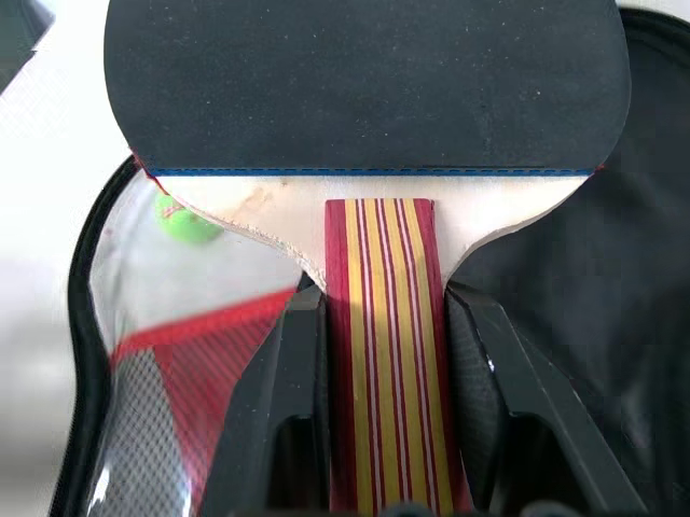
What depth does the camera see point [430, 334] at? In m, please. approx. 0.081 metres
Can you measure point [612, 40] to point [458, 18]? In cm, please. approx. 4.0 centimetres
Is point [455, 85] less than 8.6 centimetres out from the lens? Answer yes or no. no
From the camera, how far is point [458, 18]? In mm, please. approx. 110 millimetres
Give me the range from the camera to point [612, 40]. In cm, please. approx. 10.8 centimetres
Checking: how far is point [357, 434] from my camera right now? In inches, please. approx. 3.0 inches
